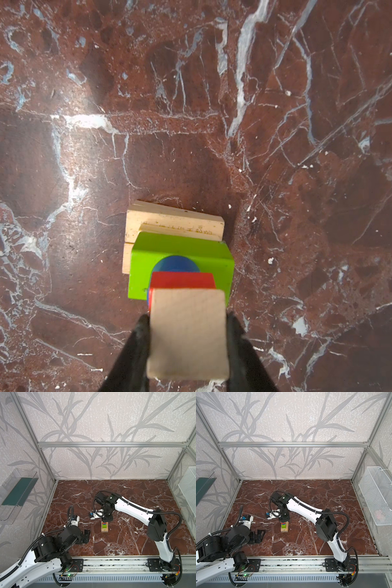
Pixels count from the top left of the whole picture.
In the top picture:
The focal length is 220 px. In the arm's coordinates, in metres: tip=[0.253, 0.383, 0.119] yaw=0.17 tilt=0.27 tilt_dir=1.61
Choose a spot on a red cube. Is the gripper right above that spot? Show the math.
Red cube: at (182, 280)
Spot straight below the gripper: (181, 323)
Error right in the picture ≈ 0.001 m
Error up in the picture ≈ 0.014 m
Picture right, in the arm's axes = (cos(yaw), sin(yaw)) = (cos(0.17), sin(0.17)) = (0.986, 0.169)
Picture up, in the arm's axes = (-sin(yaw), cos(yaw)) = (-0.169, 0.986)
Move = error right × picture right + error up × picture up = 0.001 × (0.986, 0.169) + 0.014 × (-0.169, 0.986) = (-0.001, 0.014) m
New position = tip + move = (0.253, 0.383) + (-0.001, 0.014) = (0.252, 0.397) m
Length of the move = √((-0.001)² + 0.014²) = 0.014 m
Lined up (within 0.02 m)? 0.014 < 0.02, so yes
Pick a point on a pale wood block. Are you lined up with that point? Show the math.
Pale wood block: at (189, 353)
Spot straight below the gripper: (181, 323)
Error right in the picture ≈ 0.003 m
Error up in the picture ≈ -0.001 m
Picture right, in the arm's axes = (cos(yaw), sin(yaw)) = (cos(0.17), sin(0.17)) = (0.986, 0.169)
Picture up, in the arm's axes = (-sin(yaw), cos(yaw)) = (-0.169, 0.986)
Move = error right × picture right + error up × picture up = 0.003 × (0.986, 0.169) + (-0.001) × (-0.169, 0.986) = (0.003, 0.000) m
New position = tip + move = (0.253, 0.383) + (0.003, 0.000) = (0.256, 0.383) m
Length of the move = √(0.003² + 0.000²) = 0.003 m
Lined up (within 0.02 m)? 0.003 < 0.02, so yes
